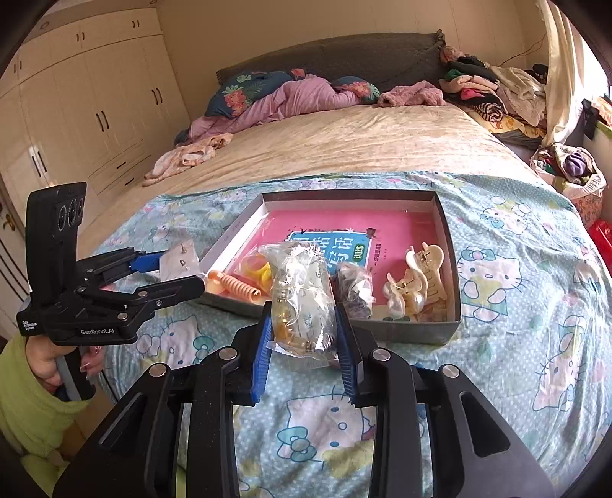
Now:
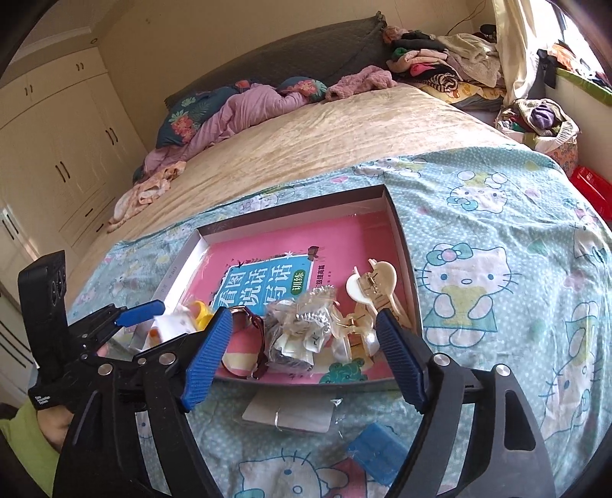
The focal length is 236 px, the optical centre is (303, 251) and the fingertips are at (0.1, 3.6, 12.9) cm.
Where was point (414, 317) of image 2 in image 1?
[452, 292]
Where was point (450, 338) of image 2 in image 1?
[474, 313]
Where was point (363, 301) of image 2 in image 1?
[418, 270]
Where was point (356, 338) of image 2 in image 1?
[408, 297]
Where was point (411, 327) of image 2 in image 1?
[447, 299]
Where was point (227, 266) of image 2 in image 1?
[290, 230]
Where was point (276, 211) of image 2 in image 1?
[336, 193]
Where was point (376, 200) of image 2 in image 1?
[425, 203]
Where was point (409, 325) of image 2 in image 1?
[445, 298]
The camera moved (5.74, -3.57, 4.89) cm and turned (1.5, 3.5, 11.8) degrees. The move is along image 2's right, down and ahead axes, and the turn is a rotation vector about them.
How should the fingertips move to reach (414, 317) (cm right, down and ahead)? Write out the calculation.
Match in image 1: (452, 292)
Lens distortion: too large to triangulate
Depth ~ 15.1 cm
Right of the camera ~ 7.9 cm
Down from the camera ~ 4.7 cm
From the fingertips = (right, down, depth) - fingertips = (7.9, 4.7, 15.1) - (0.1, 3.6, 12.9) = (7.8, 1.1, 2.2) cm
Between the fingers? no
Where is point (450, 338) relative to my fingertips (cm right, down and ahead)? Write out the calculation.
Match in image 1: (474, 313)
Lens distortion: too large to triangulate
Depth ~ 14.9 cm
Right of the camera ~ 11.5 cm
Down from the camera ~ 6.8 cm
From the fingertips = (right, down, depth) - fingertips = (11.5, 6.8, 14.9) - (0.1, 3.6, 12.9) = (11.4, 3.2, 2.0) cm
Between the fingers? no
